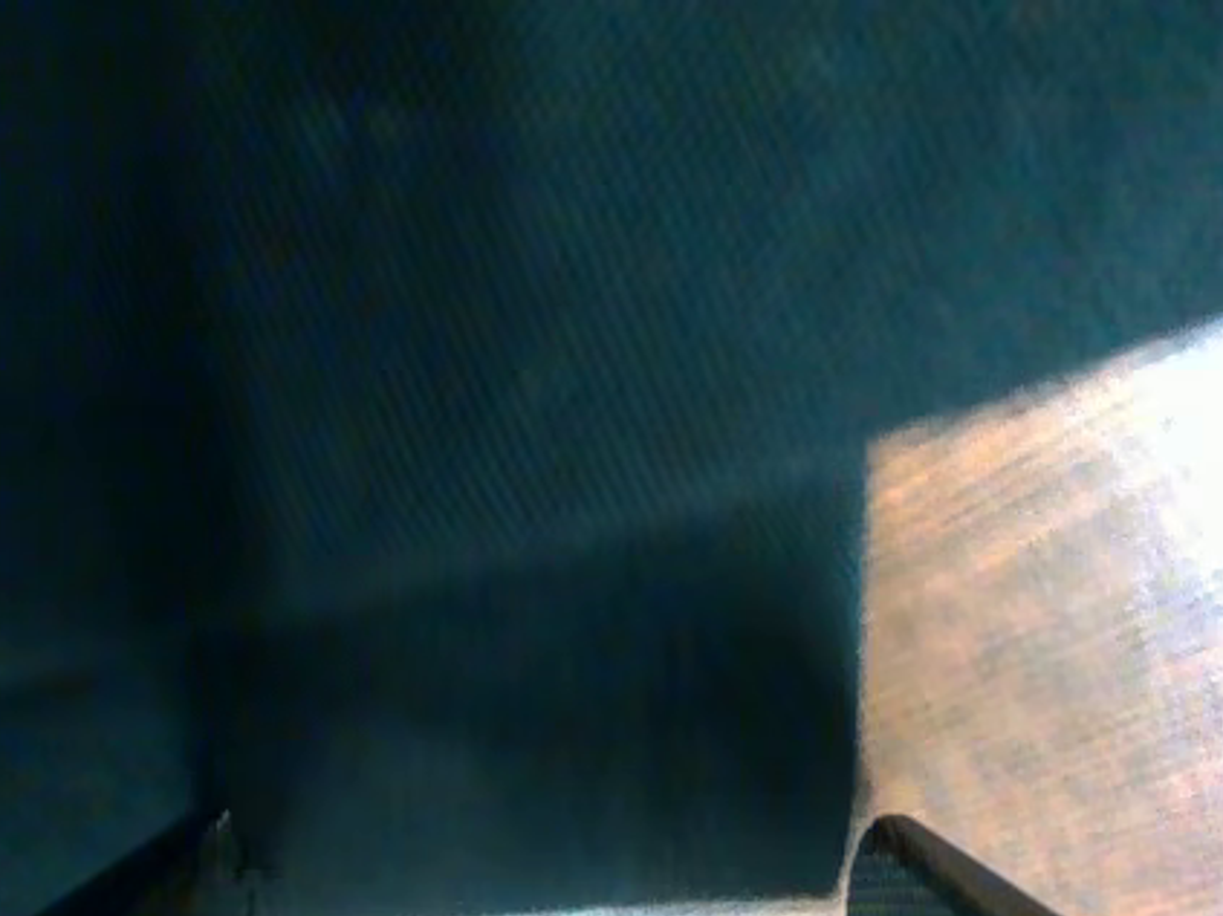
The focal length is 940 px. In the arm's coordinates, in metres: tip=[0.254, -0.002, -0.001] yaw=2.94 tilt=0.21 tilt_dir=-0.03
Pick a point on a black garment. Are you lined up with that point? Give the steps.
Black garment: at (276, 365)
Where the gripper would land: (550, 839)
Gap right in the image ≈ -0.024 m
Gap up in the image ≈ 0.049 m
Image right, in the arm's axes = (cos(yaw), sin(yaw)) = (cos(2.94), sin(2.94)) = (-0.980, 0.200)
Image up, in the arm's axes = (-sin(yaw), cos(yaw)) = (-0.200, -0.980)
Move = gap right · image right + gap up · image up = -0.024 · (-0.980, 0.200) + 0.049 · (-0.200, -0.980) = (0.014, -0.053) m
Target = tip + move = (0.254, -0.002) + (0.014, -0.053) = (0.268, -0.055) m
Length of the move = √(0.014² + (-0.053)²) = 0.055 m
Lined up (within 0.02 m)? 0.055 ≥ 0.02, so no
